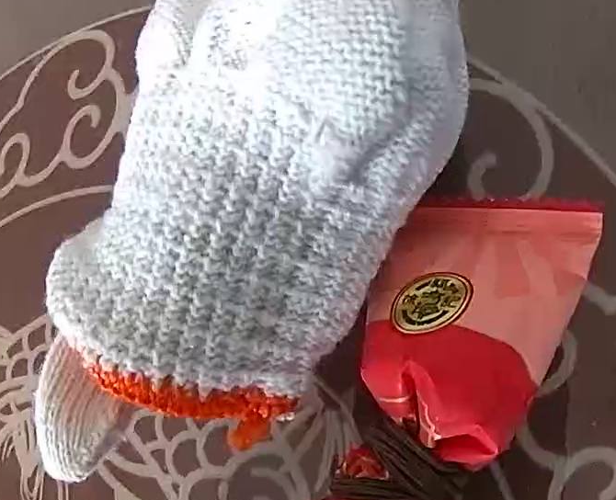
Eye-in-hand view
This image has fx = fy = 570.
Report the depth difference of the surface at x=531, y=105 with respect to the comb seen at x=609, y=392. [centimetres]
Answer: Comb not found.
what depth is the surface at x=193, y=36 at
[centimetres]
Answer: 9.4
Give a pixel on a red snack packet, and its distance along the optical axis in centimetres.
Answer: x=400, y=461, 9.2 cm
